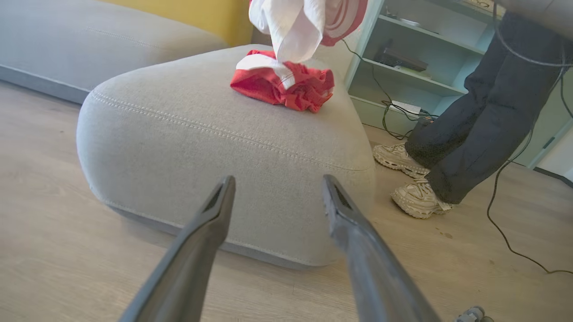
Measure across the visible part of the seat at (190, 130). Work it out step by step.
Physical size ~ 51.7 cm
Edge pixels: (86, 98), (375, 187)
Apparent size = sqrt((375 - 86)**2 + (187 - 98)**2) = 302 px
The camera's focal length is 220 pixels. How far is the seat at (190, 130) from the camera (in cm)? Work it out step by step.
Distance from the camera = focal length * physical size / apparent size = 220 * 51.7 / 302 = 37.7 cm
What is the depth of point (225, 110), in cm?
38.6
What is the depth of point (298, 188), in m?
0.367
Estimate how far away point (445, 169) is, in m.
0.809
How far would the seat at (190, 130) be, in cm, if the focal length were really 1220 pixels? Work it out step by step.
Distance from the camera = focal length * physical size / apparent size = 1220 * 51.7 / 302 = 208.9 cm
